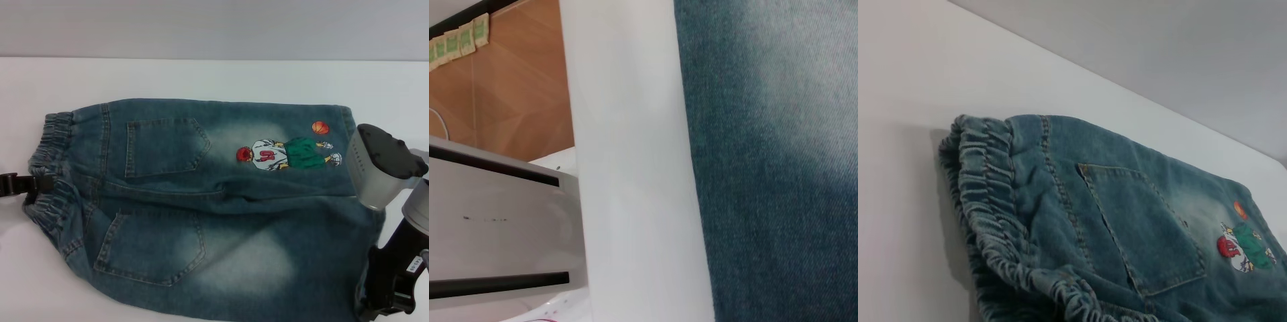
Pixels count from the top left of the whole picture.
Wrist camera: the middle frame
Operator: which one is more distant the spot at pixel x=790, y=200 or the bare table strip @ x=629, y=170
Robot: bare table strip @ x=629, y=170
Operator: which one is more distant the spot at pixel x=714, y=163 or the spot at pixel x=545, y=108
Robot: spot at pixel x=545, y=108
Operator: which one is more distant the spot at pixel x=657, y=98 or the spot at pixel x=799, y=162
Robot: spot at pixel x=657, y=98
